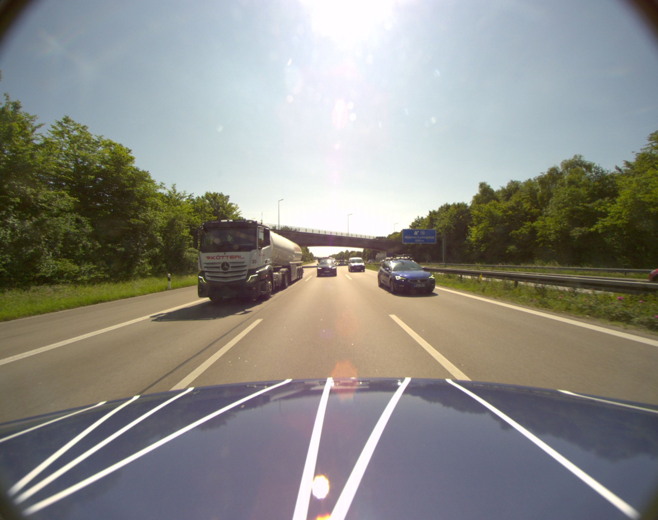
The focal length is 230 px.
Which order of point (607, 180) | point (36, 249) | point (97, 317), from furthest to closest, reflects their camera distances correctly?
1. point (607, 180)
2. point (36, 249)
3. point (97, 317)

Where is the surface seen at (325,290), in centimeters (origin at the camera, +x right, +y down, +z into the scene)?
(-25, 153, 1259)

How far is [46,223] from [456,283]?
21202 mm

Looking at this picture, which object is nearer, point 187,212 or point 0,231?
point 0,231

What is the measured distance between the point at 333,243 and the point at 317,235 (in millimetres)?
8539

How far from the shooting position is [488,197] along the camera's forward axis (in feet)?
173

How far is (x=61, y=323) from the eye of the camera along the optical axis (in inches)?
285

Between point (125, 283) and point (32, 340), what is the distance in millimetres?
11912

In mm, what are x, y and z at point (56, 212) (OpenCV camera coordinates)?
(-13882, -2539, 11705)

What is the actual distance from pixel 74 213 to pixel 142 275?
529 centimetres

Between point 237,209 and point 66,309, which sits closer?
point 66,309

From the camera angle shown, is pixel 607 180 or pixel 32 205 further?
pixel 607 180

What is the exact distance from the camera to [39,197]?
38.2ft

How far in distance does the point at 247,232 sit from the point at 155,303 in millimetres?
5212

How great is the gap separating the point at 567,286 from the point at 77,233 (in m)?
22.1

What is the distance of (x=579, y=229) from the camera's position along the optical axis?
84.9 ft

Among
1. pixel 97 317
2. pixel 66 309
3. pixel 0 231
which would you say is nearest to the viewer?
pixel 97 317

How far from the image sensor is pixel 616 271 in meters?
20.5

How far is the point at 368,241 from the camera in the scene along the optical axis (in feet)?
237

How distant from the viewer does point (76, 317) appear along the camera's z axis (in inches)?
319

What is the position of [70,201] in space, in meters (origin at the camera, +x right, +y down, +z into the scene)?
(-14.63, -3.41, 13.01)

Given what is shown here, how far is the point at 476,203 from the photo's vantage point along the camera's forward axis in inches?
2142

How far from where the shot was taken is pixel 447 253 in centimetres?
5786
